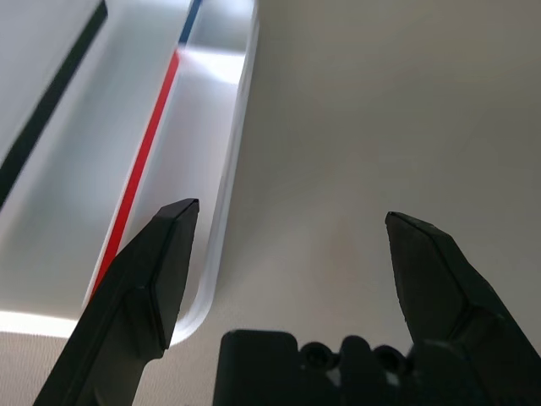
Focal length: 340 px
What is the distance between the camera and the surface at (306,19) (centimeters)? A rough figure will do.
22
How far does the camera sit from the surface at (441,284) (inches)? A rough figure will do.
3
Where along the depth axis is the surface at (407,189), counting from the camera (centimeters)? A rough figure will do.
16
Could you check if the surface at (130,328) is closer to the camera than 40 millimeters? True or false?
False
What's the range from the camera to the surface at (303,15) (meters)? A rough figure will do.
0.22
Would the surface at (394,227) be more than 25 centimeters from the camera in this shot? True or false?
False
